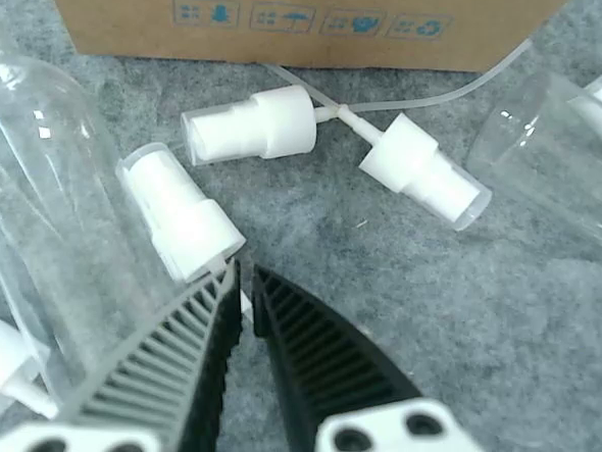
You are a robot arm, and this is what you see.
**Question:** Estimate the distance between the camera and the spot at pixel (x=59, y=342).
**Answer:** Roughly 132 mm from the viewpoint.

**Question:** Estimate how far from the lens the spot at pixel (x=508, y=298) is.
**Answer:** Looks like 154 mm.

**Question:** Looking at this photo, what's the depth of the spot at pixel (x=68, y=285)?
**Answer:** I'd say 135 mm.

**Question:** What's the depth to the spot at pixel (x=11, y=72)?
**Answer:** I'd estimate 144 mm.

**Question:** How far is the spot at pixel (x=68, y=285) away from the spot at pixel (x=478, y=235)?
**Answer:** Roughly 131 mm.

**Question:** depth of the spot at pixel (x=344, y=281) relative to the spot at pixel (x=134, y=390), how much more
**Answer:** Depth difference is 59 mm.

